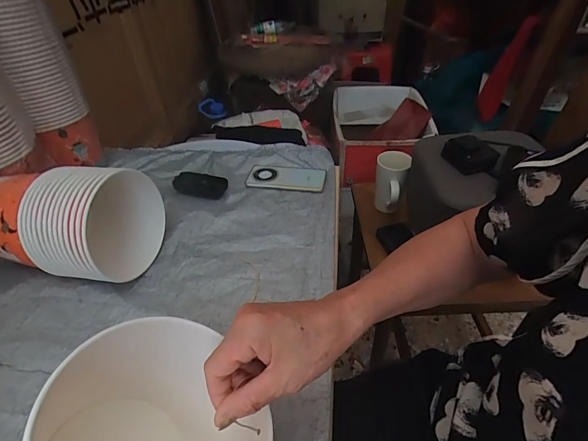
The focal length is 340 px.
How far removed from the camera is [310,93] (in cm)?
139.7

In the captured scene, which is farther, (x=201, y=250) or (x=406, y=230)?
(x=406, y=230)

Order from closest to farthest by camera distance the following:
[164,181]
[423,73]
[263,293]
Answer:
[263,293]
[164,181]
[423,73]

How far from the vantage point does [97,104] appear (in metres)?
1.03

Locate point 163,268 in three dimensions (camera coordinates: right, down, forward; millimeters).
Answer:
(-207, 76, 537)

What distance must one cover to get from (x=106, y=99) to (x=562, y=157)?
1.13 m

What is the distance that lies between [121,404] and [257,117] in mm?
1046

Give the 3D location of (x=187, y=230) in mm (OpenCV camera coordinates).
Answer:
(-186, 18, 596)

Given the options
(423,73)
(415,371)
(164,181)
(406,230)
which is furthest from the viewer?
(423,73)

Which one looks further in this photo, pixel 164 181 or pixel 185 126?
pixel 185 126

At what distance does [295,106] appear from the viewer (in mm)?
1350

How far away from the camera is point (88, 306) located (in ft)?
1.58

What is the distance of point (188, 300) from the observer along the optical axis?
0.49 metres

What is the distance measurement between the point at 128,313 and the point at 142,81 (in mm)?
869

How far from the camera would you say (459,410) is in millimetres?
341

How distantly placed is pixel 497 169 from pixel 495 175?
0.02 metres

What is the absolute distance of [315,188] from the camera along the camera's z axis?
0.69m

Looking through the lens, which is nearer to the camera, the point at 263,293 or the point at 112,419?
the point at 112,419

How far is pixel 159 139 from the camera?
1215mm

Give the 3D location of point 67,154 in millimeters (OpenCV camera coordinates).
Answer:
(-446, -130, 670)

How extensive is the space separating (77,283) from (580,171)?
2.023 ft

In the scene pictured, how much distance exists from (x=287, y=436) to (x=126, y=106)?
1.07 m

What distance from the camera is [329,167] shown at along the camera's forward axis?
742mm
